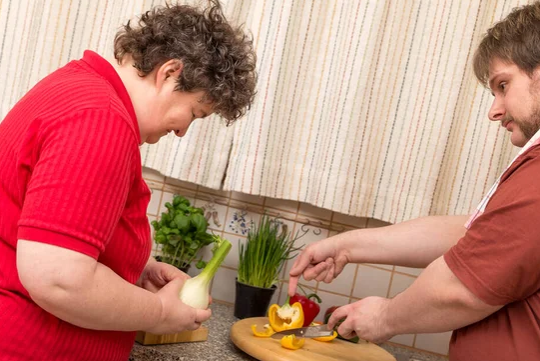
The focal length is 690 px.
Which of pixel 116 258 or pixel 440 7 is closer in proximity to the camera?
pixel 116 258

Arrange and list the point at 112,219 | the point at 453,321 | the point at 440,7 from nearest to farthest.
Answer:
the point at 112,219, the point at 453,321, the point at 440,7

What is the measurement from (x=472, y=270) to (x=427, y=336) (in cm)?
105

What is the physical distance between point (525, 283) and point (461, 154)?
955 millimetres

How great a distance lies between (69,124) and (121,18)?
117cm

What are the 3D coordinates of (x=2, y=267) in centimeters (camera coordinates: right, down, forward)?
(-43, 14, 111)

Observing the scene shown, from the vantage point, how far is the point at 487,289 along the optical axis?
1.15m

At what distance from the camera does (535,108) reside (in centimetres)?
131

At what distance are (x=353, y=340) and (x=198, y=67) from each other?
0.97 metres

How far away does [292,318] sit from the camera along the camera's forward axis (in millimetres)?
1788

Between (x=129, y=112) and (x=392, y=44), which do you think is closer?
(x=129, y=112)

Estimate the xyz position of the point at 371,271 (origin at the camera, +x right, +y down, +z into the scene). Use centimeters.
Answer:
(32, 29, 216)

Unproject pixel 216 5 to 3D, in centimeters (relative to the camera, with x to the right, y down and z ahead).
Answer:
(-10, -32, 128)

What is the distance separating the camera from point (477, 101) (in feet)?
6.67

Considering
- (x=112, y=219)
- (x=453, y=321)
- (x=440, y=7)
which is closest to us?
(x=112, y=219)

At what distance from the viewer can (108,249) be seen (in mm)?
1173

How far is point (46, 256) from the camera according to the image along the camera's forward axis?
0.98m

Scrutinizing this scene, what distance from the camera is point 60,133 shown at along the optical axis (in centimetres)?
101

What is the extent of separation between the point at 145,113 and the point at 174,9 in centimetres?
21

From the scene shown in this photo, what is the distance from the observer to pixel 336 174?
2.05m

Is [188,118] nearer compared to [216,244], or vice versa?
[188,118]

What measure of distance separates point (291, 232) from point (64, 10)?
3.20 feet

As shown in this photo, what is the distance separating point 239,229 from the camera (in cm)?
218
